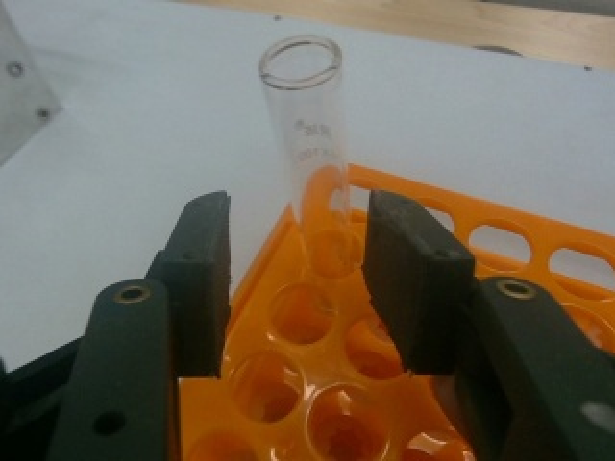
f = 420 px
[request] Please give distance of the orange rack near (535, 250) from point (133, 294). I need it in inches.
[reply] Close to 4.5 in.
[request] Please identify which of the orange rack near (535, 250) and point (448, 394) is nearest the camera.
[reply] Point (448, 394), it seems.
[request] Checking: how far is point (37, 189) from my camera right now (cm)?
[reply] Close to 21.6 cm.
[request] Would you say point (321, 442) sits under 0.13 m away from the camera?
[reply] yes
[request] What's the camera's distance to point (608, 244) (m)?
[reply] Close to 0.131 m.
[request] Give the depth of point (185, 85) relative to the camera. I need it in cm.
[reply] The depth is 26.5 cm.
